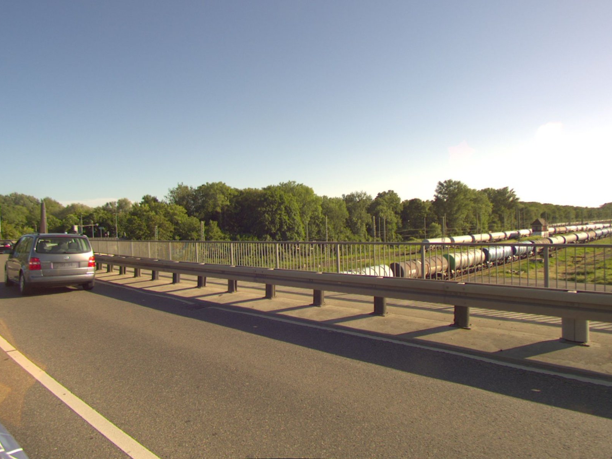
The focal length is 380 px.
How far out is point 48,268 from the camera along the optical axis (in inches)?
337

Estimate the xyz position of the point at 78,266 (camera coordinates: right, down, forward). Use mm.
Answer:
(-5549, 874, 9031)

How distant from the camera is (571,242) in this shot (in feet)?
23.2

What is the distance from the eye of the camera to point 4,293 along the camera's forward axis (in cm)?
987

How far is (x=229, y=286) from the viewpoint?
9.78 m

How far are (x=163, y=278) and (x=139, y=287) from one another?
1.23 m

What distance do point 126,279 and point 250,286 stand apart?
5150mm

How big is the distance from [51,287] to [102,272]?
3.74 feet

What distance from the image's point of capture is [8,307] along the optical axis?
25.8 feet

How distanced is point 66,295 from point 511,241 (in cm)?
1055

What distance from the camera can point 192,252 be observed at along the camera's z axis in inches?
614

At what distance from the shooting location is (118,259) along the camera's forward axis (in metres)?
12.7

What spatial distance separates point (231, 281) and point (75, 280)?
3.72 m

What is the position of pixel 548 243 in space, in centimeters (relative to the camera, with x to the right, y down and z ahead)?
(446, 25, 730)

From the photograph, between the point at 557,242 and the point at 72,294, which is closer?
the point at 557,242

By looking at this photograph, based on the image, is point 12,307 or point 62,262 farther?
point 62,262

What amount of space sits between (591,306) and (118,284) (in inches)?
456

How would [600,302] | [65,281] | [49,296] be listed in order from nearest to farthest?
[600,302], [65,281], [49,296]

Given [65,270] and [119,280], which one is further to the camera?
[119,280]

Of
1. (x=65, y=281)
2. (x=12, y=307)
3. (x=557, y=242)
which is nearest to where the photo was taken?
(x=557, y=242)

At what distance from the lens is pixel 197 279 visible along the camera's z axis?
11336 millimetres

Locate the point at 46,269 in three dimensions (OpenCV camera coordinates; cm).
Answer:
(-602, 90, 853)

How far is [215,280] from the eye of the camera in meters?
11.0
